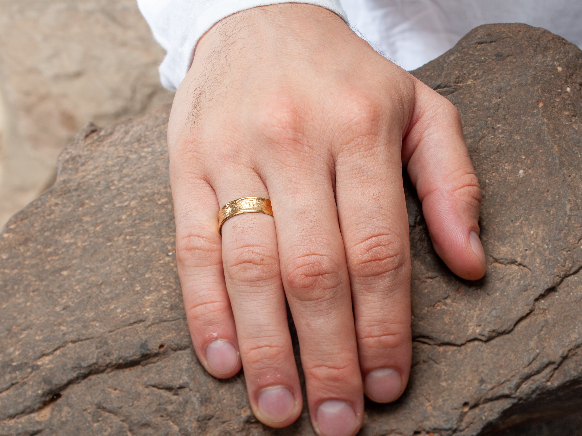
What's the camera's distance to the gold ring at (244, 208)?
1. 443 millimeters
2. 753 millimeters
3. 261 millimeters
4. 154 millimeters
3
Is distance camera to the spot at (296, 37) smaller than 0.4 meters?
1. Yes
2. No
1
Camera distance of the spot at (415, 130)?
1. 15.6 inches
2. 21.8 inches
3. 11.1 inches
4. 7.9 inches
3
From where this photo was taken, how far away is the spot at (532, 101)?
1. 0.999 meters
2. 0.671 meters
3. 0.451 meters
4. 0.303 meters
4
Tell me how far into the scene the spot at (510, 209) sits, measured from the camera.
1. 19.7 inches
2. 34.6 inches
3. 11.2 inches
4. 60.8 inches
3
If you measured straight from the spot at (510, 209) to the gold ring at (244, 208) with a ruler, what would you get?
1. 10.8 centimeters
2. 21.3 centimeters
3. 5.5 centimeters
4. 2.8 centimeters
1
